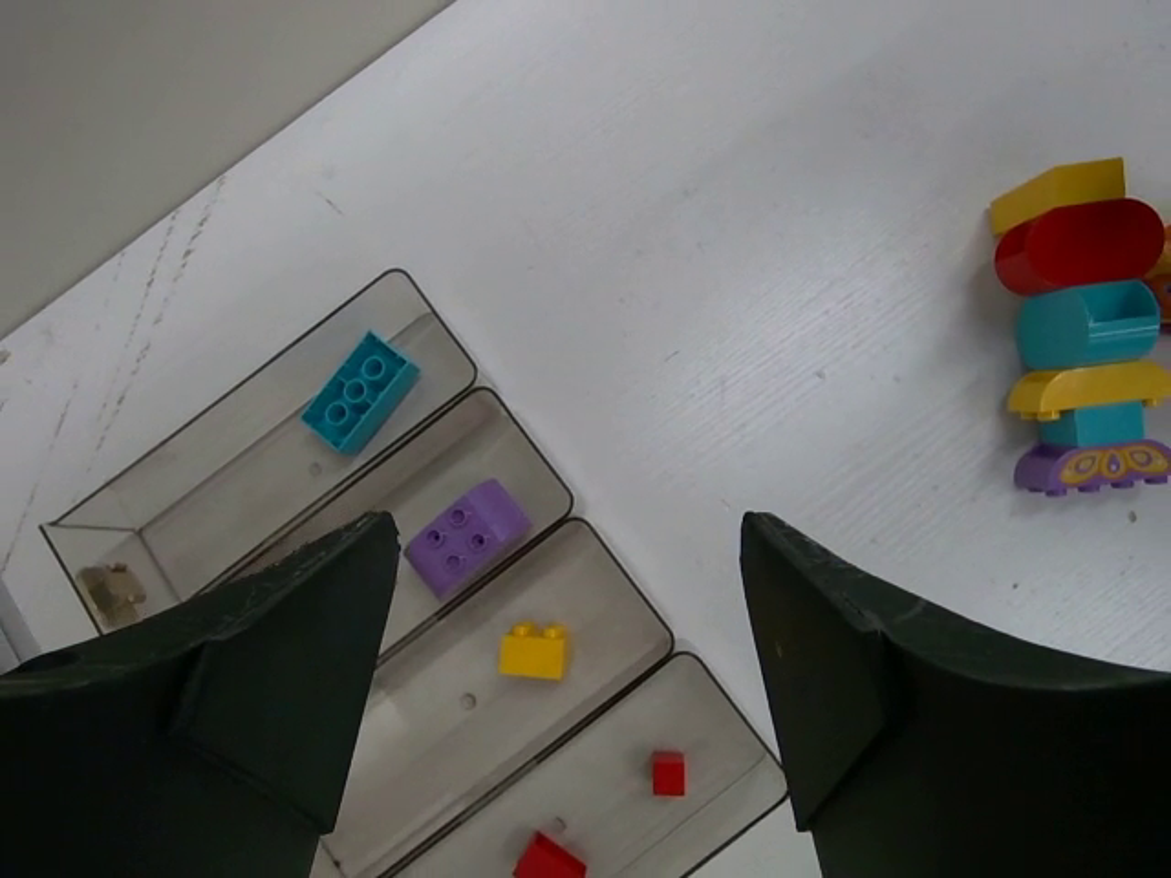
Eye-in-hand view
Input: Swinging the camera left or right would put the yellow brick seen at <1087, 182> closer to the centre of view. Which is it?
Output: right
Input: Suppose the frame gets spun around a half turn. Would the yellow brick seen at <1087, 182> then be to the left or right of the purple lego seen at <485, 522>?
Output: left
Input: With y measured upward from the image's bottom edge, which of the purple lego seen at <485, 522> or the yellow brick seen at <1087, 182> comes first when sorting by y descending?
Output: the yellow brick
